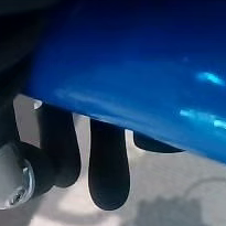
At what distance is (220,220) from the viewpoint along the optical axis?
39.8 cm

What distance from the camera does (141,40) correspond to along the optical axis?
0.08m

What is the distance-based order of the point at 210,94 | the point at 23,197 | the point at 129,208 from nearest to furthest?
the point at 210,94
the point at 23,197
the point at 129,208

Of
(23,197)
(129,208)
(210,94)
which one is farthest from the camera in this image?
(129,208)

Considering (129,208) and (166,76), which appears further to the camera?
(129,208)

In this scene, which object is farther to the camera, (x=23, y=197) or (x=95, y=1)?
(x=23, y=197)

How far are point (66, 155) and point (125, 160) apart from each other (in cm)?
2.3

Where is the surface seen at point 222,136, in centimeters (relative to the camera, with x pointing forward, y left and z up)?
(6.9, -2.2, -0.5)

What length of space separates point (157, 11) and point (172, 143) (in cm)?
2.9

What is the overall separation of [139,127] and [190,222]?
35.4 centimetres

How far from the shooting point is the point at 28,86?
92 mm

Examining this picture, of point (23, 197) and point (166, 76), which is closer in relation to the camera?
point (166, 76)

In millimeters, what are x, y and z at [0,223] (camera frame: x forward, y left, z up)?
(431, 143, -140)

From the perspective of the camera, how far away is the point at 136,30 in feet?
0.25

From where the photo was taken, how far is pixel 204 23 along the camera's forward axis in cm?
7.2

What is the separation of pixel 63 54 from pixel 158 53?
0.074 ft

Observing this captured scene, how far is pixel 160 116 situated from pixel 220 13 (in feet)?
0.08

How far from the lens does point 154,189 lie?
16.61 inches

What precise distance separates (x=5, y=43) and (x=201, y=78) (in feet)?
0.12

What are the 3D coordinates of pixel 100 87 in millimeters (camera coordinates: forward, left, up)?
(82, 3, 6)

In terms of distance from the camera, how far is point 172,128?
0.08 m

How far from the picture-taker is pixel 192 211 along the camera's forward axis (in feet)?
1.34

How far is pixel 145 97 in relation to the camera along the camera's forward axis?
77 millimetres
